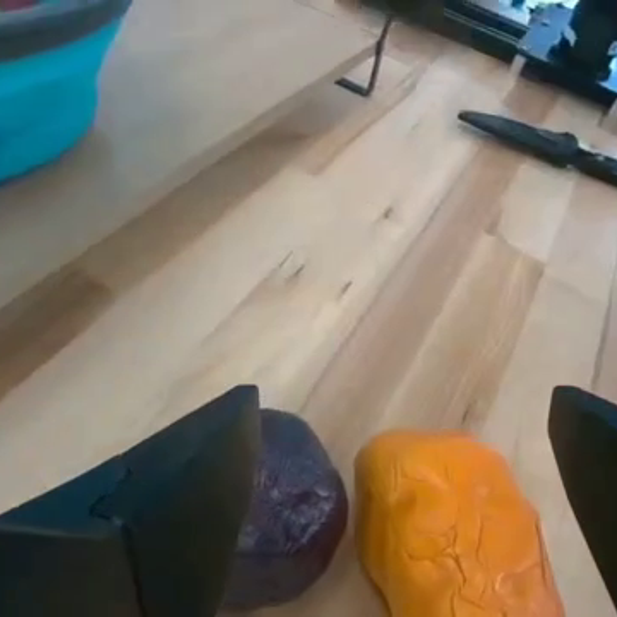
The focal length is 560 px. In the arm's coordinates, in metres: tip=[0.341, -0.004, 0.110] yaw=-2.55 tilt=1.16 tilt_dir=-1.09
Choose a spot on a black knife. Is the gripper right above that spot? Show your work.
Black knife: pixel (554, 146)
Where the gripper would land: (327, 585)
Offset right in the picture ≈ 0.167 m
Offset up in the picture ≈ 0.347 m
Picture right, in the arm's axes = (cos(yaw), sin(yaw)) = (cos(-2.55), sin(-2.55)) = (-0.830, -0.558)
Picture up, in the arm's axes = (-sin(yaw), cos(yaw)) = (0.558, -0.830)
Move = offset right × picture right + offset up × picture up = 0.167 × (-0.830, -0.558) + 0.347 × (0.558, -0.830) = (0.055, -0.381) m
New position = tip + move = (0.341, -0.004) + (0.055, -0.381) = (0.396, -0.385) m
Length of the move = √(0.055² + (-0.381)²) = 0.385 m
Lined up (within 0.02 m)? 0.385 ≥ 0.02, so no
